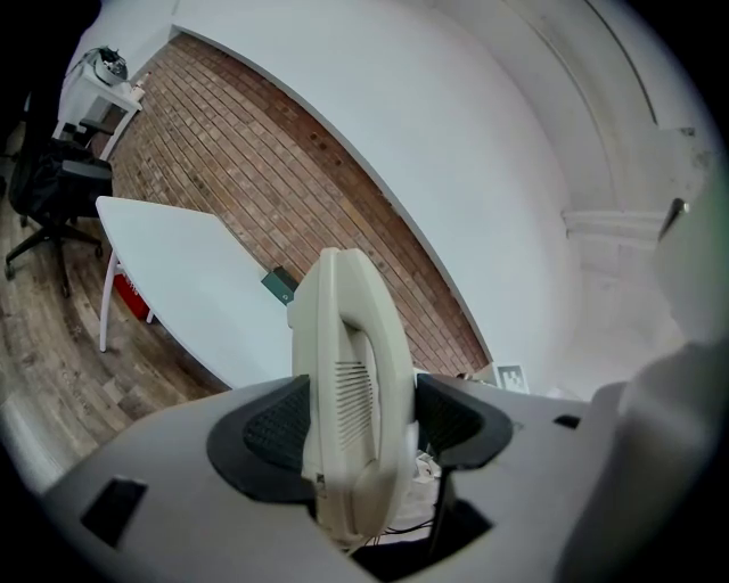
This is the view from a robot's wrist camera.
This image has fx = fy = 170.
Distance of the surface at 256,346 from the lens, in millimeters? A rough figure will do. Answer: 418 mm
How much distance separates the camera from the surface at 338,134, in millimeters? A rough figure will do. Answer: 606 mm
Measure the surface at 329,408 to the handset seen at 394,370, straight line. (in millimeters) A rough figure will do. Write "n/a" for anything that's not in the picture. Answer: 39 mm
